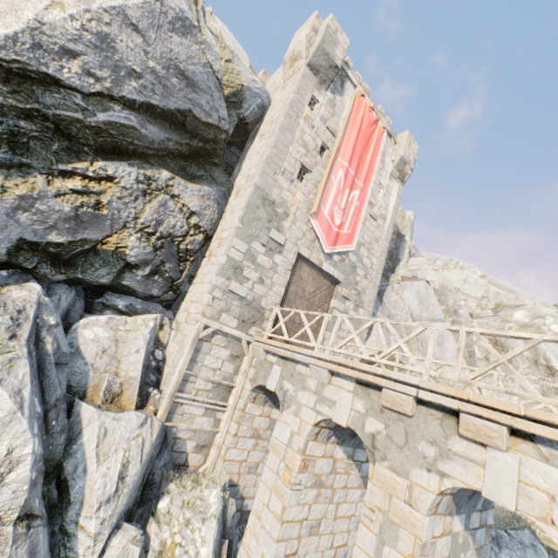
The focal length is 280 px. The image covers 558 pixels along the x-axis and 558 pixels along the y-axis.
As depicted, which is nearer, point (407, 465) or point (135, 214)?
point (407, 465)

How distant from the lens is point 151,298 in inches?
391

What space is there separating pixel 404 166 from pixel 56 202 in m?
17.0

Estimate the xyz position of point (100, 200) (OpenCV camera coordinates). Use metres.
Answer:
(-5.04, -2.21, 7.89)

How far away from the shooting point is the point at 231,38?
48.1 ft

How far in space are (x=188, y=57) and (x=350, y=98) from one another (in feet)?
27.6

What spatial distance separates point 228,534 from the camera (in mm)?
7688

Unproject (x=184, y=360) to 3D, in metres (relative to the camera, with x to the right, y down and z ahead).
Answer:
(-2.93, 2.53, 8.65)

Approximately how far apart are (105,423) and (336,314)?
6.40 m

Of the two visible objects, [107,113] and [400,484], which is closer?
[400,484]

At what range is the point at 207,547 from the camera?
6.73 meters

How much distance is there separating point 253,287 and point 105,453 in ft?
20.6

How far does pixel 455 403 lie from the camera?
4.93 metres

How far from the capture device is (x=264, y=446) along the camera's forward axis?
10.0 metres

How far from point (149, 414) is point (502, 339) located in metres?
21.3

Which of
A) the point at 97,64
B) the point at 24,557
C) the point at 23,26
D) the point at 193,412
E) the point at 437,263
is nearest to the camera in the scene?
the point at 24,557

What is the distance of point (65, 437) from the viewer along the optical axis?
6.28 metres

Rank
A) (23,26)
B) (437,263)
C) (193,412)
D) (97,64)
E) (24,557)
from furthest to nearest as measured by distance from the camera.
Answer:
(437,263)
(193,412)
(97,64)
(23,26)
(24,557)

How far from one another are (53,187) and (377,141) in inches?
591

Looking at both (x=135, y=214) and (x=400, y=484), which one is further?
(x=135, y=214)

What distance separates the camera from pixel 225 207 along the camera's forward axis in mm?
11867

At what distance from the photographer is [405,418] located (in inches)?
223

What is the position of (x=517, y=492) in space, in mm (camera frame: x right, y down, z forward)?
(3546, 3170, 4148)
